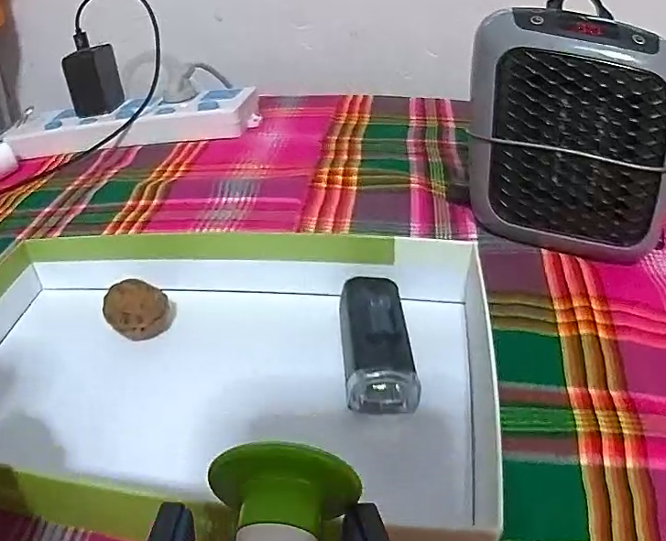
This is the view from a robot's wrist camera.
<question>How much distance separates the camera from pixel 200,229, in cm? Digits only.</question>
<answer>34.2</answer>
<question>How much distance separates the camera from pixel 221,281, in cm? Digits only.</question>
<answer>28.1</answer>
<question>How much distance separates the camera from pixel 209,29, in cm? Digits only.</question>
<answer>58.5</answer>
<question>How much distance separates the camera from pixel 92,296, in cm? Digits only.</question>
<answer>29.0</answer>
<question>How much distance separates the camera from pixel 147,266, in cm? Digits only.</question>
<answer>28.1</answer>
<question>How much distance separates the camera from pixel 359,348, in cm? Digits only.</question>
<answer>22.0</answer>
